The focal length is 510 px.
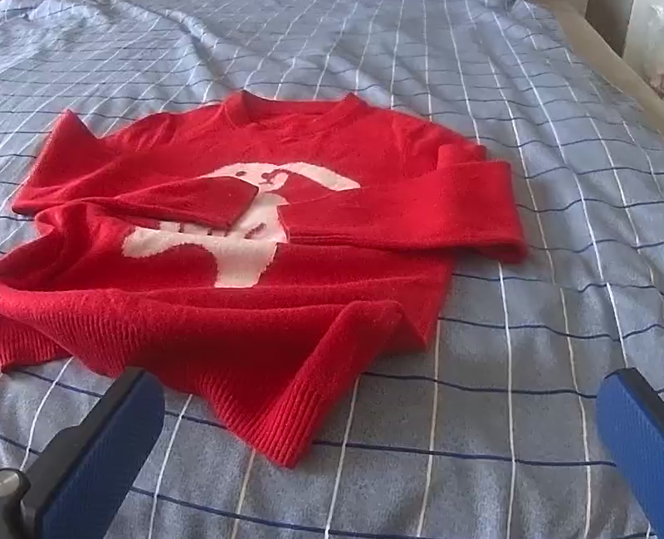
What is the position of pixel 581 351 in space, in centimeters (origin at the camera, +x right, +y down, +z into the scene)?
(17.3, 6.1, 32.6)

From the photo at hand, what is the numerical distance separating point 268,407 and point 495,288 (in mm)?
190

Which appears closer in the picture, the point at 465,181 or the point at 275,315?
the point at 275,315

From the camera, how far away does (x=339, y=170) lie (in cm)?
47.7

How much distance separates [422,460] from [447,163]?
0.949 feet

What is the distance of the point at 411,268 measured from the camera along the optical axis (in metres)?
0.377

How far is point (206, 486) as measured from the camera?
26.5 cm

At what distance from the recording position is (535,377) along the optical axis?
12.28 inches

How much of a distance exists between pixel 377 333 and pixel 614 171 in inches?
13.16

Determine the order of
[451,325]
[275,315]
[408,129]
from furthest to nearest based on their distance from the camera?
[408,129], [451,325], [275,315]

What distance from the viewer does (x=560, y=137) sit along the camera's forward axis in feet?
1.681

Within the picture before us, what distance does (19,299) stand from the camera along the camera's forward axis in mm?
311

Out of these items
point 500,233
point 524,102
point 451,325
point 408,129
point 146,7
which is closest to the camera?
point 451,325

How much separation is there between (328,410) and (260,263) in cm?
14.1

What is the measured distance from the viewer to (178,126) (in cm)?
55.4

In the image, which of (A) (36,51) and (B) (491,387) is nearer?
(B) (491,387)

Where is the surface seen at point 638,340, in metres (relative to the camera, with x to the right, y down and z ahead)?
(0.221, 0.056, 0.323)

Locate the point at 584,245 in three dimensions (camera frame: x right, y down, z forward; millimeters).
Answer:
(219, -18, 406)

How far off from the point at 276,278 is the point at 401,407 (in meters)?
0.132

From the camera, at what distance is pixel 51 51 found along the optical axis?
79.1 centimetres

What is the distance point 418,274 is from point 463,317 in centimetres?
4.6

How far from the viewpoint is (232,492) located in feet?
0.863
